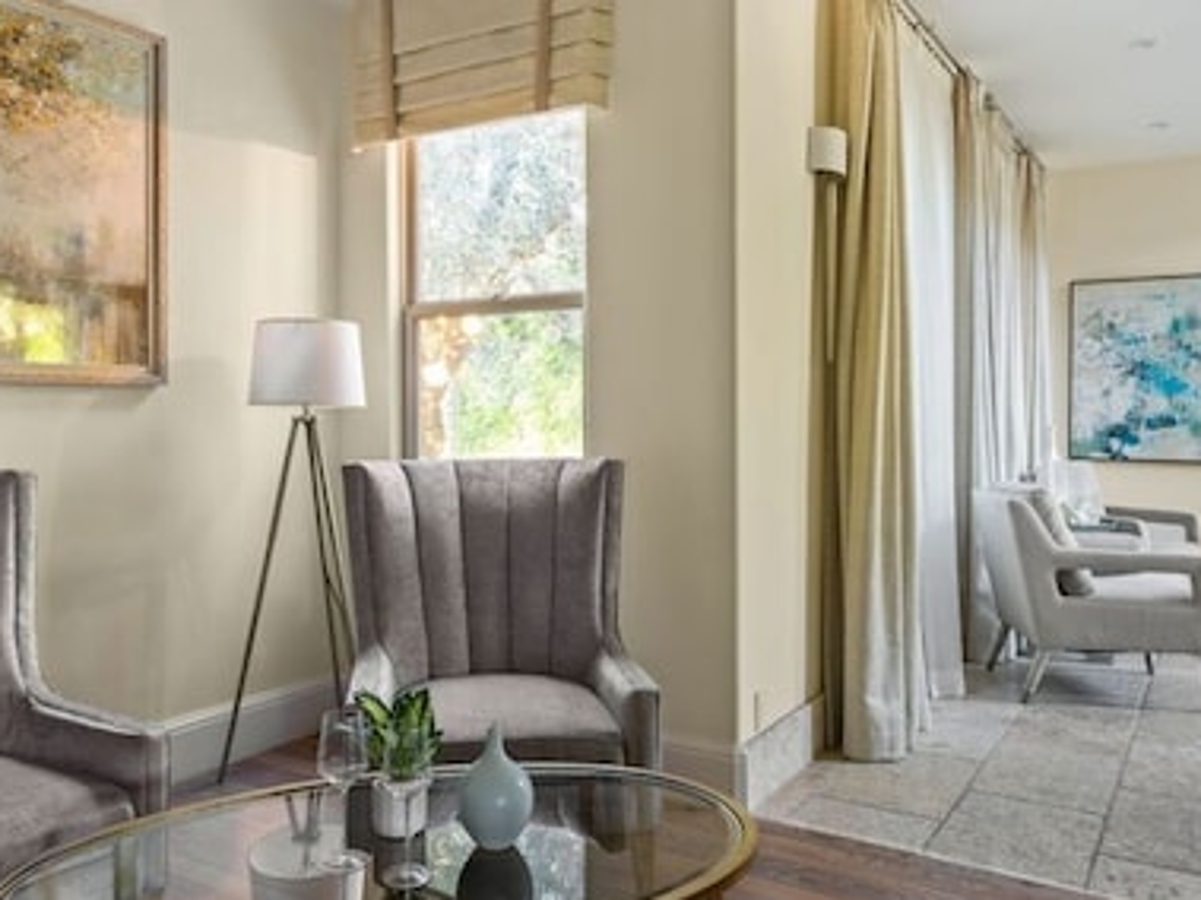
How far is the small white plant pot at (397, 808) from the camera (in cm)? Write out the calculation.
Endpoints: (401, 780), (401, 841)
Actual size ~ 10.3 cm
Size in the image = 841 - 780 = 61 px
Focal length ~ 1030 px
Distance = focal length * actual size / size in the image = 1030 * 10.3 / 61 = 173.9 cm
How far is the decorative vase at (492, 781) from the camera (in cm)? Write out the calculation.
Endpoints: (494, 726), (496, 851)
Actual size ~ 20.9 cm
Size in the image = sqrt((496 - 494)**2 + (851 - 726)**2) = 125 px
Distance = focal length * actual size / size in the image = 1030 * 20.9 / 125 = 172.2 cm
